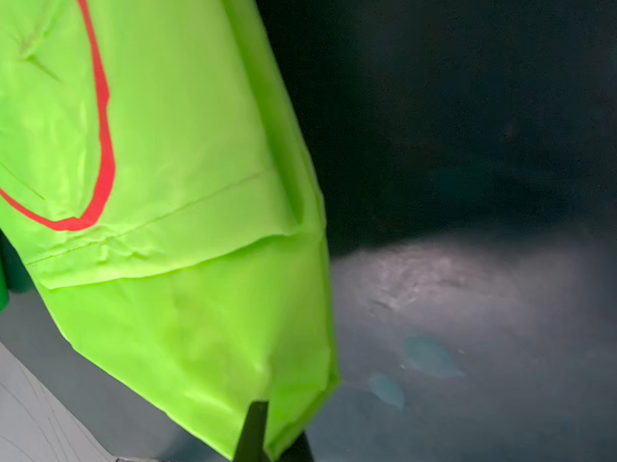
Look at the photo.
Q1. What depth does the camera see pixel (44, 450) at in cm? No need to be exact.
A1. 61 centimetres.

Q2. Distance of pixel (100, 67) from the lens in cm? No need to be exact.
A2. 7 centimetres.

Q3. which one is more distant pixel (205, 142) or pixel (376, 409)
A3. Pixel (376, 409).

Q4. 83 centimetres — is pixel (109, 426) closer than that to the camera?
A4. Yes.

Q5. distance from camera to pixel (332, 171) in cm? No need to be exact.
A5. 10 centimetres.

